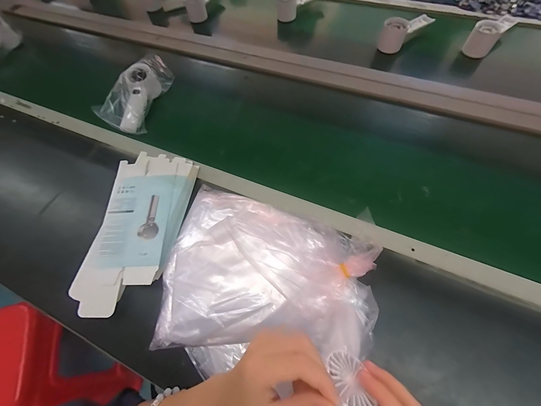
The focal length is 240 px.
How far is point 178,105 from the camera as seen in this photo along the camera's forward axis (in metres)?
0.558

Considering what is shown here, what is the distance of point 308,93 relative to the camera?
0.527 metres

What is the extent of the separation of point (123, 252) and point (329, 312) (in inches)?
12.85

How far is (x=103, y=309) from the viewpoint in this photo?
1.147 feet

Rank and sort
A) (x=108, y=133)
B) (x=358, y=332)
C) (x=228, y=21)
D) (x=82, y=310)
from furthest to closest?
(x=228, y=21), (x=108, y=133), (x=82, y=310), (x=358, y=332)

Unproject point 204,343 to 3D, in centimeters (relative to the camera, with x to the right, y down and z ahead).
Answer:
(-9.5, 20.0, 34.2)

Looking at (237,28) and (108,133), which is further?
(237,28)

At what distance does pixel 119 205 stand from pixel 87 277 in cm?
12.1

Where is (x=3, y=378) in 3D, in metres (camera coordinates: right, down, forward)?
(-0.647, 0.426, 0.580)

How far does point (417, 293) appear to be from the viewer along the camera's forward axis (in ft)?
1.147

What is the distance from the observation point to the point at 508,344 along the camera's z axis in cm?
31.2

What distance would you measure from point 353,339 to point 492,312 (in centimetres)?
19.7

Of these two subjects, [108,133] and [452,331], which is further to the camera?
[108,133]

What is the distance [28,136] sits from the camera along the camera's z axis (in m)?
0.555

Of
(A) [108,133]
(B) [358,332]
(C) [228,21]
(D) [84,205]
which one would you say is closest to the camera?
(B) [358,332]

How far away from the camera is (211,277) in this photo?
1.153 ft

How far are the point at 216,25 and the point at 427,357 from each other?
3.172 ft

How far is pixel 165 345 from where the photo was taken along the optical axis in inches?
13.63

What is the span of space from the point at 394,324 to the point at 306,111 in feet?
1.355

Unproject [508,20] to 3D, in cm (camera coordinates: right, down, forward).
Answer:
(57.5, -44.0, 57.8)

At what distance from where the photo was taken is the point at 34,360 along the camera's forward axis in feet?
1.993

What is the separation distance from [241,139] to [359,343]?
16.27 inches

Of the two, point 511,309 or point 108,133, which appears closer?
point 511,309
